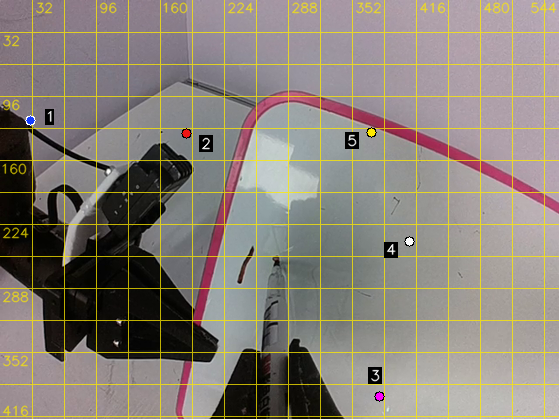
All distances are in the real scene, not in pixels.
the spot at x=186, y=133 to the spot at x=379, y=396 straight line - 495 mm
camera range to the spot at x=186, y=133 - 517 mm
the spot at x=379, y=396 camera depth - 166 mm
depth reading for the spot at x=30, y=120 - 380 mm
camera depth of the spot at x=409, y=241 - 140 mm
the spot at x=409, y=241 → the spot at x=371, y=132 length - 57 mm
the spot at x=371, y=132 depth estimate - 131 mm
